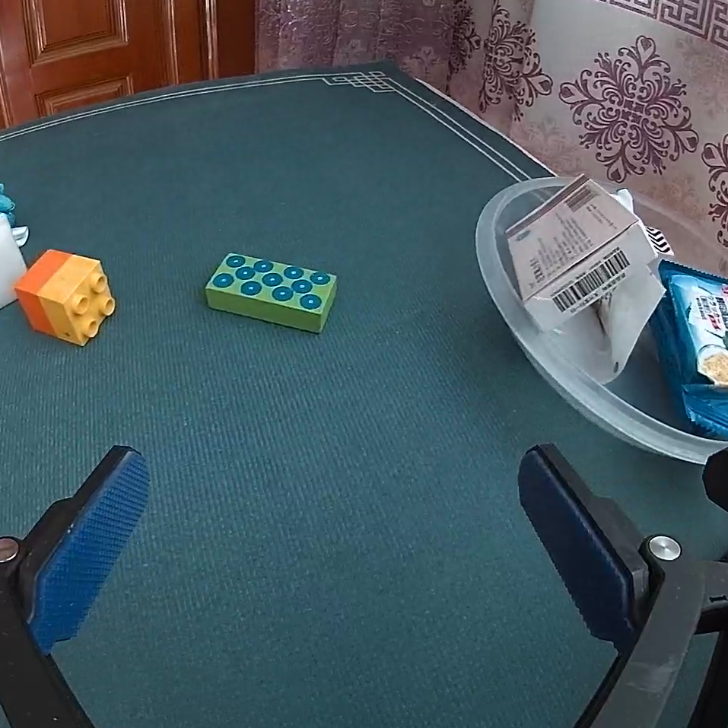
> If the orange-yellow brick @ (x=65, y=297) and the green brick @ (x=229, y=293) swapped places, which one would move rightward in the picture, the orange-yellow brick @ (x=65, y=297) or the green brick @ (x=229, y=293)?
the orange-yellow brick
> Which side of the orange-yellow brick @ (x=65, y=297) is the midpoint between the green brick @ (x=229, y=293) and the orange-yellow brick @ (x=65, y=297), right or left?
right
